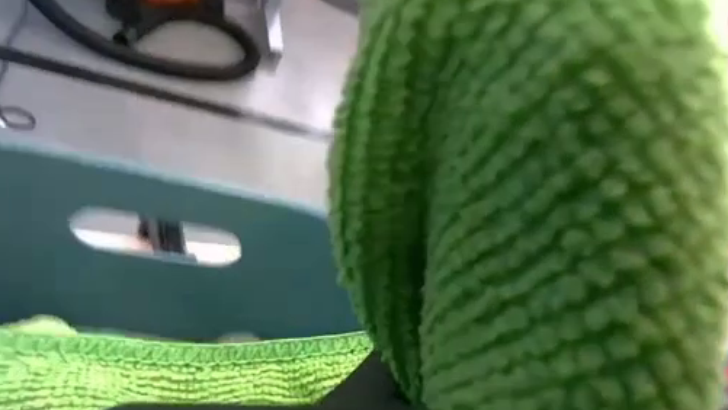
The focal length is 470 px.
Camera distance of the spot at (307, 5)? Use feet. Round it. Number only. 9
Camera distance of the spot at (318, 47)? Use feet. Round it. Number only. 8
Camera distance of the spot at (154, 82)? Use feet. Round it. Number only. 6
